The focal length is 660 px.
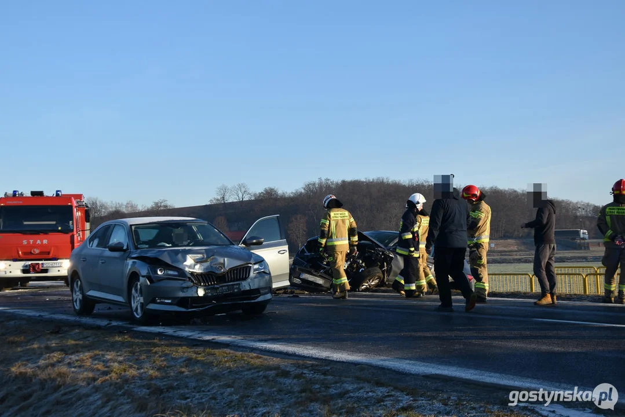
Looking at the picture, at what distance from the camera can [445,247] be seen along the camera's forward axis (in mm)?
9789

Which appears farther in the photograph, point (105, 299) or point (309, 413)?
point (105, 299)

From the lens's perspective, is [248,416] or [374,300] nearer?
[248,416]

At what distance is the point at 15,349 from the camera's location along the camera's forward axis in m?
7.91

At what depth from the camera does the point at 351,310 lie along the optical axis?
33.9 feet

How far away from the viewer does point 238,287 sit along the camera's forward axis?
9195mm

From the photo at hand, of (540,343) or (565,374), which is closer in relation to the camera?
(565,374)

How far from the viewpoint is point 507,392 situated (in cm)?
447

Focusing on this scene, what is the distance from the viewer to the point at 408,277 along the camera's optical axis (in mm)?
11906

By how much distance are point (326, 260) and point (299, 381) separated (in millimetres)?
9371

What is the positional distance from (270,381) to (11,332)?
5.58 metres

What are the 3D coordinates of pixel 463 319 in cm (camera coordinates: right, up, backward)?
(197, -146, -866)

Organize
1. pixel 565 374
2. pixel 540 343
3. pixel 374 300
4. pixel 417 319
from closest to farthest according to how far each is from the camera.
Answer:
1. pixel 565 374
2. pixel 540 343
3. pixel 417 319
4. pixel 374 300

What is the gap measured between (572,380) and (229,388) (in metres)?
2.58

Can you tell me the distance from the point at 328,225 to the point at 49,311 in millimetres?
5323

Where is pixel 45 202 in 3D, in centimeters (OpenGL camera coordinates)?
(-795, 18, -1970)

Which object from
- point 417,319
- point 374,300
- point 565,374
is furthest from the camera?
point 374,300

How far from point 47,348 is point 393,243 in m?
9.54

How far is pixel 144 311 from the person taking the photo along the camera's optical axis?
8969mm

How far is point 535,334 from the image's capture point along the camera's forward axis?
23.6 feet

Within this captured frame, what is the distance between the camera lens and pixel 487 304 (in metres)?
10.7

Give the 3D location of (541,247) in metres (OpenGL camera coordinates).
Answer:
(3.72, -0.63, -10.73)

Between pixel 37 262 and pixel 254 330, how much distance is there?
42.1 feet
